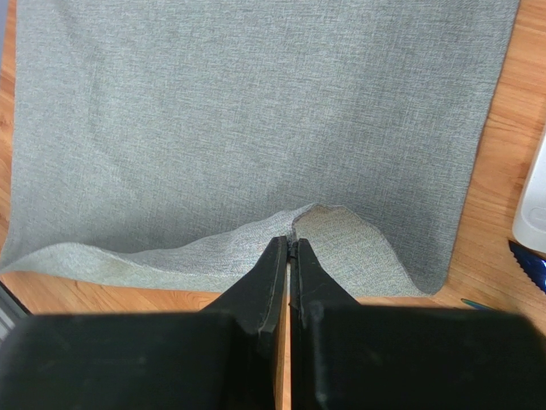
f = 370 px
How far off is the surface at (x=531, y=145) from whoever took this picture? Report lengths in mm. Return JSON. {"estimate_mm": 187}
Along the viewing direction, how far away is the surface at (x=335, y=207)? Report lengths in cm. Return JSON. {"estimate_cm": 24.1}
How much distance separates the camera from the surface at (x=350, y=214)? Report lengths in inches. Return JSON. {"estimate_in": 9.3}
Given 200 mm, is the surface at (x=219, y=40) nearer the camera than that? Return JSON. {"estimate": false}
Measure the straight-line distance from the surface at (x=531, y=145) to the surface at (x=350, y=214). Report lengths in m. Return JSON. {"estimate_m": 0.106}
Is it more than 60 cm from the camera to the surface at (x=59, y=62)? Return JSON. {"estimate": false}
